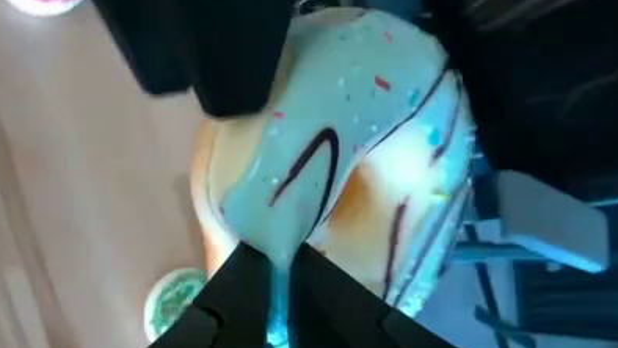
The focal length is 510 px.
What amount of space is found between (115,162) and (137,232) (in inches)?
1.73

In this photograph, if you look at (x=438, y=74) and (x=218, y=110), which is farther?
(x=438, y=74)

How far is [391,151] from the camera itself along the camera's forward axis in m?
0.140

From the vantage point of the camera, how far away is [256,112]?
10.3 cm

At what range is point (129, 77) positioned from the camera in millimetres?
306

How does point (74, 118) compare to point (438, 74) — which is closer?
point (438, 74)

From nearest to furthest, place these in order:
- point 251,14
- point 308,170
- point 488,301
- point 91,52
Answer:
point 251,14, point 308,170, point 91,52, point 488,301

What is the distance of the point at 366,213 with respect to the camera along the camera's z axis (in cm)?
14.0

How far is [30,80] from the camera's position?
10.41 inches

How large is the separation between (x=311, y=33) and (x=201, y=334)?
3.17 inches

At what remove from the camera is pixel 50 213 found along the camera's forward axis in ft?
0.847

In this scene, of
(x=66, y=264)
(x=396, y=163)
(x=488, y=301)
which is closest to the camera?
(x=396, y=163)

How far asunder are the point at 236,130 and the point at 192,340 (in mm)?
55

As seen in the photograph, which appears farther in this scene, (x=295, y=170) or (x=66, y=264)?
(x=66, y=264)

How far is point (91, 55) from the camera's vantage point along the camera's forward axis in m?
0.292

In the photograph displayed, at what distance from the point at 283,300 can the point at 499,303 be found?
5.649ft

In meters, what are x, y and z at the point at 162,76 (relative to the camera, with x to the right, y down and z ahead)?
(-0.029, -0.019, 0.097)

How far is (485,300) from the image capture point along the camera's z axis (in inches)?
70.41

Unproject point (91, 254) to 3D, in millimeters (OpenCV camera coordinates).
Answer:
(-121, 45, 270)

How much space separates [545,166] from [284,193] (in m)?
0.837

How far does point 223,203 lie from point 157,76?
0.029 meters

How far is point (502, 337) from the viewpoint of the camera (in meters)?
1.792

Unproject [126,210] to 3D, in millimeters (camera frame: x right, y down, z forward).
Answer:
(-108, 22, 288)
